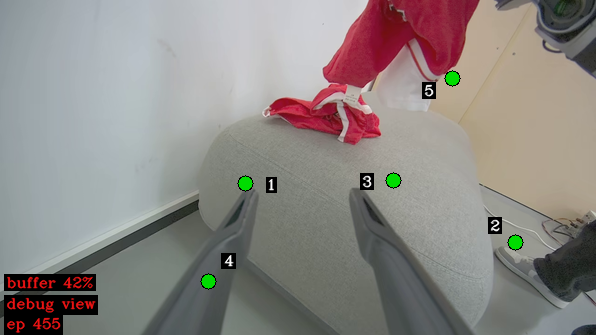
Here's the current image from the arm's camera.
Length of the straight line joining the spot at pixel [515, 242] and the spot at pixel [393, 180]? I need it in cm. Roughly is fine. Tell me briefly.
roughly 117cm
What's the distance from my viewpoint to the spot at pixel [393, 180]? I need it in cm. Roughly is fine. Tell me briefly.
That's 39cm.
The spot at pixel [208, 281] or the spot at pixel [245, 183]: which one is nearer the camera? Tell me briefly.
Closer: the spot at pixel [208, 281]
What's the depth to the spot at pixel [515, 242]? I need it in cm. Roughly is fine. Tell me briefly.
About 107cm.
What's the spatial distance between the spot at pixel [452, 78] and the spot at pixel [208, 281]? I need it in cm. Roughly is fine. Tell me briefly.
The distance is about 173cm.
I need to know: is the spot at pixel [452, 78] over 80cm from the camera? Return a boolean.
true
